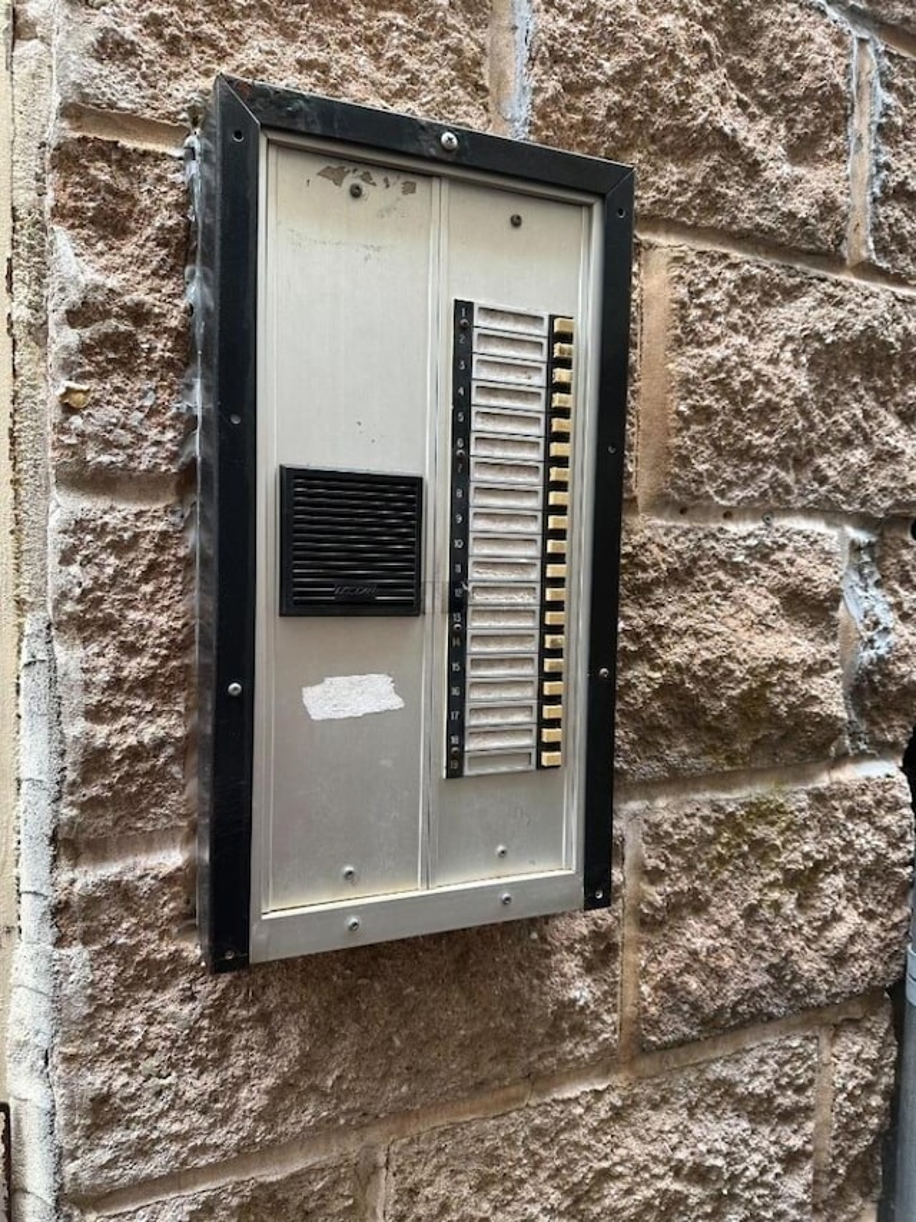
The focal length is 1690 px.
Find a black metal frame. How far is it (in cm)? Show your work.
Pixel: (239, 450)
Opposite edges: (239, 965), (390, 113)
Span in the image = √((390 - 239)² + (965 - 113)²) = 865 px
Real span ≈ 50.0 cm
Depth = focal length · real span / span in the image = 1690 · 50.0 / 865 = 97.7 cm
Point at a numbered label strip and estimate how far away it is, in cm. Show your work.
Pixel: (505, 537)
Opposite edges: (501, 769), (514, 309)
Span in the image = √((514 - 501)² + (769 - 309)²) = 460 px
Real span ≈ 28.7 cm
Depth = focal length · real span / span in the image = 1690 · 28.7 / 460 = 105.4 cm
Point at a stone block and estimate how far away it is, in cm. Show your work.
Pixel: (295, 1026)
Opposite edges: (59, 1048), (617, 996)
Span in the image = √((617 - 59)² + (1048 - 996)²) = 560 px
Real span ≈ 35.1 cm
Depth = focal length · real span / span in the image = 1690 · 35.1 / 560 = 105.9 cm
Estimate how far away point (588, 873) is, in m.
1.091
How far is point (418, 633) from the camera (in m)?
1.033
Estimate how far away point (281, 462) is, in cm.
98.5
